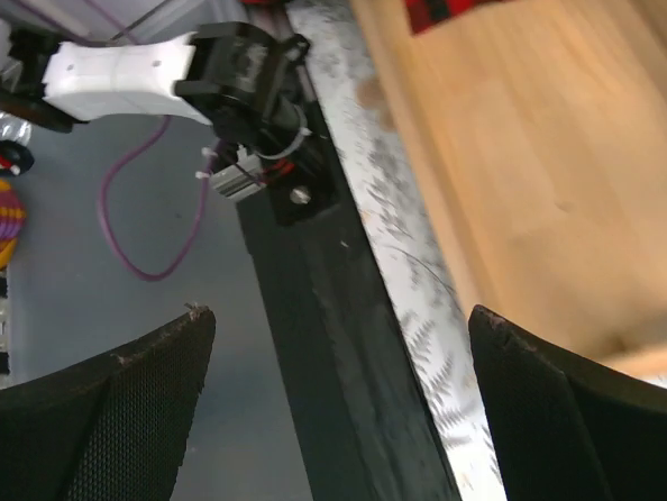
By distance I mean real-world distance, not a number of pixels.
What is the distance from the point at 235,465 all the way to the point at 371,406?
0.489 ft

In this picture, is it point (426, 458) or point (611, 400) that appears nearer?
point (611, 400)

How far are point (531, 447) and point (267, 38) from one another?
0.36 m

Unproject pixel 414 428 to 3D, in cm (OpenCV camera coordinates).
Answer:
(6.7, 14.7, 35.8)

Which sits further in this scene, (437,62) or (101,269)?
(101,269)

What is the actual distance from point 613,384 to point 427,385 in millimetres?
295

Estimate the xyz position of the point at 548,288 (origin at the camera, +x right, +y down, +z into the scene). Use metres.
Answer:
(0.168, 0.029, 0.338)

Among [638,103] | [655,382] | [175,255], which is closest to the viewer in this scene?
[655,382]

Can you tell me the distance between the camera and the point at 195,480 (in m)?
0.43

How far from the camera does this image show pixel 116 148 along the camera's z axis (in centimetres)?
59.2

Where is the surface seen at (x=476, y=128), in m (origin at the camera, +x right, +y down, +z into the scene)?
(0.128, -0.109, 0.394)

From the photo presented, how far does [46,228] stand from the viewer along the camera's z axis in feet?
2.01

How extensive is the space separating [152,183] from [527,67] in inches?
17.13

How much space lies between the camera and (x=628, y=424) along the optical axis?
2.51 inches

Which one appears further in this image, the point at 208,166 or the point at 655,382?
the point at 208,166

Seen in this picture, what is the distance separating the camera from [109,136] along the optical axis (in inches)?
23.81

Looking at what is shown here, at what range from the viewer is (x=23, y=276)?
1.997 feet

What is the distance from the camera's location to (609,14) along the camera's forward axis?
1.216ft

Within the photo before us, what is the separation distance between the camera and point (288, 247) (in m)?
0.45

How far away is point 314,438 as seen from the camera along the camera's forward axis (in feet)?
1.27

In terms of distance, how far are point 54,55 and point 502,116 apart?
17.20 inches

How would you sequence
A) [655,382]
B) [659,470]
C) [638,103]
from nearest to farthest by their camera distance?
[659,470]
[655,382]
[638,103]

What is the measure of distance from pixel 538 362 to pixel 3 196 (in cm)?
72.8
